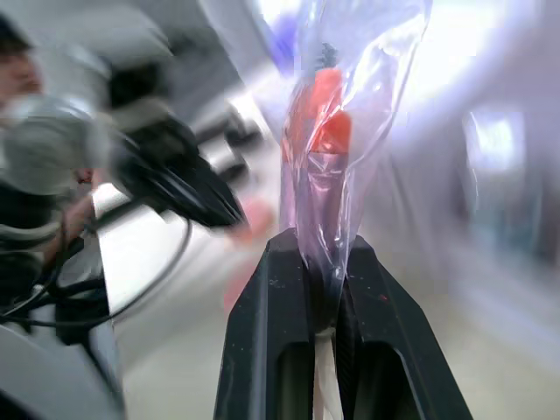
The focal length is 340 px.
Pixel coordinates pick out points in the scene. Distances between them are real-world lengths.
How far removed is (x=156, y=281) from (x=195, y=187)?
0.24 meters

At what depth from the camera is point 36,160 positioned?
0.25m

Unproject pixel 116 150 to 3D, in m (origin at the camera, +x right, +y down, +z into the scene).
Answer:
(-0.097, -0.035, 0.203)

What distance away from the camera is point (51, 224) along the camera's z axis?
0.31 metres

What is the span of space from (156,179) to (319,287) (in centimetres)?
15.5

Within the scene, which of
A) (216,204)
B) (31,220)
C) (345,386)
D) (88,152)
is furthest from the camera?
(31,220)

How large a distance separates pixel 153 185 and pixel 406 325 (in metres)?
0.17

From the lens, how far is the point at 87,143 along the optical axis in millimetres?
226

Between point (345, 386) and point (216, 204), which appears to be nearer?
point (345, 386)

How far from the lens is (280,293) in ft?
0.21

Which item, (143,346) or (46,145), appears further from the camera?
(143,346)

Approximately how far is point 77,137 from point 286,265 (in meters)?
0.22

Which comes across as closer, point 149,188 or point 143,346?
point 149,188

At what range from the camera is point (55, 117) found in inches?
8.90

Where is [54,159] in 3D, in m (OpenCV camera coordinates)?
(-0.167, -0.036, 0.251)

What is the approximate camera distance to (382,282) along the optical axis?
66mm

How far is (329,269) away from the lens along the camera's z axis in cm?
6.9

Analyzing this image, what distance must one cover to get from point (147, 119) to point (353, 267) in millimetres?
182

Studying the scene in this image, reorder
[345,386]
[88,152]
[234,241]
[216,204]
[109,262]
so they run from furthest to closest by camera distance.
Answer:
[109,262], [234,241], [88,152], [216,204], [345,386]

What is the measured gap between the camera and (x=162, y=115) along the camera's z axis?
21.3 centimetres

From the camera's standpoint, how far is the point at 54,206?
0.966 ft

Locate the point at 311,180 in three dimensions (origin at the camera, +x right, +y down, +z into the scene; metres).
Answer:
(0.007, -0.006, 0.074)

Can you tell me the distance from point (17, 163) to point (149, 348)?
19.0 cm
